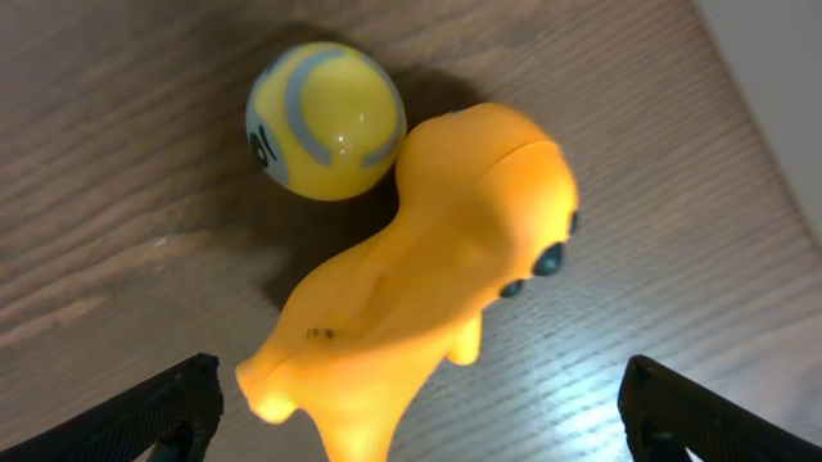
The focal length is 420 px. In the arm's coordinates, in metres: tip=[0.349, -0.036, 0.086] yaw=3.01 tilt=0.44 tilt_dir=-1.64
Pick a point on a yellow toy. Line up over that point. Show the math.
Yellow toy: pixel (380, 316)
Going straight down, the gripper lands at: (414, 337)
Error right in the picture ≈ -0.010 m
Error up in the picture ≈ 0.006 m
Picture right, in the arm's axes = (cos(yaw), sin(yaw)) = (cos(3.01), sin(3.01)) = (-0.991, 0.131)
Picture up, in the arm's axes = (-sin(yaw), cos(yaw)) = (-0.131, -0.991)
Move = error right · picture right + error up · picture up = -0.010 · (-0.991, 0.131) + 0.006 · (-0.131, -0.991) = (0.009, -0.007) m
Goal = tip + move = (0.349, -0.036) + (0.009, -0.007) = (0.358, -0.043) m
Length of the move = √(0.009² + (-0.007)²) = 0.011 m
Lined up to begin with (within 0.02 m)? 0.011 < 0.02, so yes
